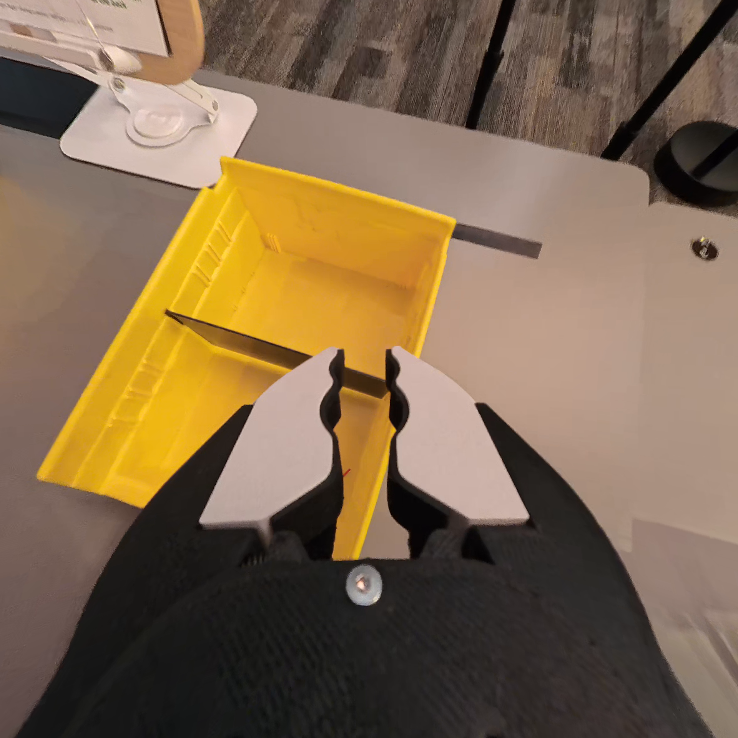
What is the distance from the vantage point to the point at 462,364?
33.1 centimetres

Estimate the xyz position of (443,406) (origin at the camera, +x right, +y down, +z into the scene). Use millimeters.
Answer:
(23, 11, 95)

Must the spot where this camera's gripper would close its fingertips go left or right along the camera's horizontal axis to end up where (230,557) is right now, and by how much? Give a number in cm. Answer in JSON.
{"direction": "left", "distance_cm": 2.4}

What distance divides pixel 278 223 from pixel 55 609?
40.1cm

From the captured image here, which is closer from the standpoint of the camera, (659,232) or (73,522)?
(73,522)

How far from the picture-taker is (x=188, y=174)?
394 mm

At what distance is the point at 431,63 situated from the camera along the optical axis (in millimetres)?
1511

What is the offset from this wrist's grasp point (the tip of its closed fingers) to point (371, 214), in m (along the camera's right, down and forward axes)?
(0.004, -0.130, 0.129)

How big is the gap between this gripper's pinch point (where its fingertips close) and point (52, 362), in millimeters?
380

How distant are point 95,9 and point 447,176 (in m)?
0.354

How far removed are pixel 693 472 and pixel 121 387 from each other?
0.528 m

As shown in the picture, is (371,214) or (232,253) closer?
(371,214)

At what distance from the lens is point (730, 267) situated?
38.9 cm

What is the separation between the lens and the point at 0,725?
243mm

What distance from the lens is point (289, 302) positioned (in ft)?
1.132

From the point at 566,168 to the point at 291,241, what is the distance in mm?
371

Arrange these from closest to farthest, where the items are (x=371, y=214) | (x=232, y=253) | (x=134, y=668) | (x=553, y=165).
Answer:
(x=134, y=668), (x=371, y=214), (x=232, y=253), (x=553, y=165)

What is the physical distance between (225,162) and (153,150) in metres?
0.232

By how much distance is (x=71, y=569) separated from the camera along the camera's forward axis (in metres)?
0.275

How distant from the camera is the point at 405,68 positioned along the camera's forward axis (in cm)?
149.7

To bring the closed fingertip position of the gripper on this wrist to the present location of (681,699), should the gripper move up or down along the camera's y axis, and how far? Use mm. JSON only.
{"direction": "down", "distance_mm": 52}

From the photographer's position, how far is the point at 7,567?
0.275m

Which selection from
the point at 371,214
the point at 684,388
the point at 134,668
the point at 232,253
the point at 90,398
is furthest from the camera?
the point at 684,388

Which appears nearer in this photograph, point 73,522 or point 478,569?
point 478,569

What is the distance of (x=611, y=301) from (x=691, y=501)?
0.706 ft

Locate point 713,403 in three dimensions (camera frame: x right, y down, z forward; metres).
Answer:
(0.371, 0.037, 0.333)

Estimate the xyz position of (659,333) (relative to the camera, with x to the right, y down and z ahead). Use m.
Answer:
(0.338, -0.042, 0.361)
